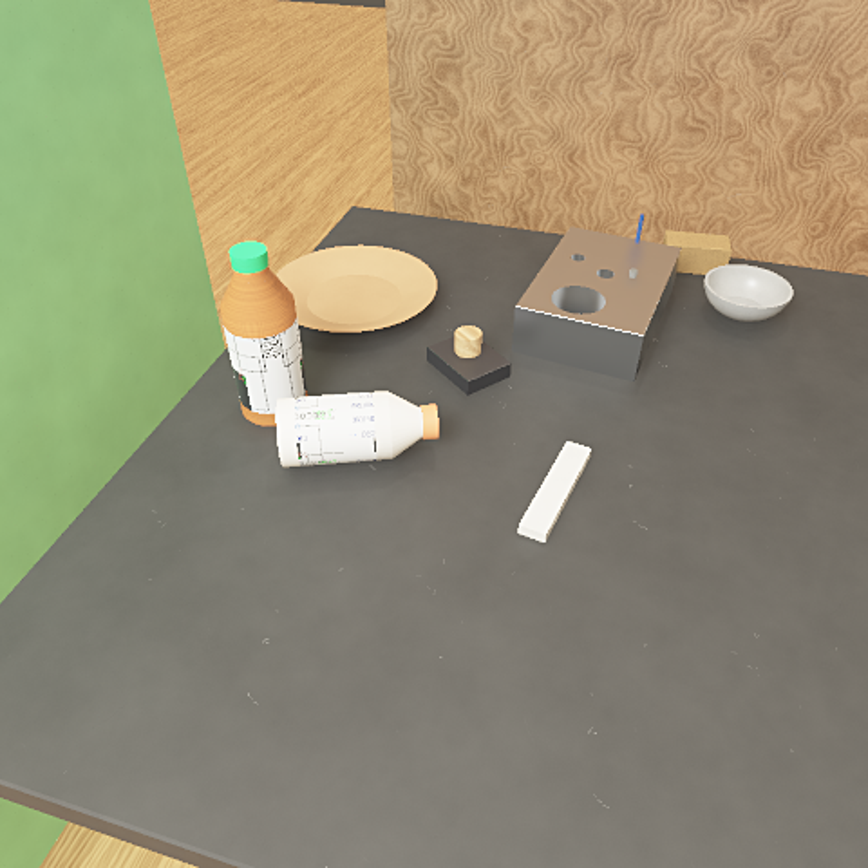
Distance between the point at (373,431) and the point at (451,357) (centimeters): 16.0cm
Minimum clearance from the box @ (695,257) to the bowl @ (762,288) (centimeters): 2.9cm
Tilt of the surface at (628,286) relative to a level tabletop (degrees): 0 deg
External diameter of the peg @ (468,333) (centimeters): 2.6cm
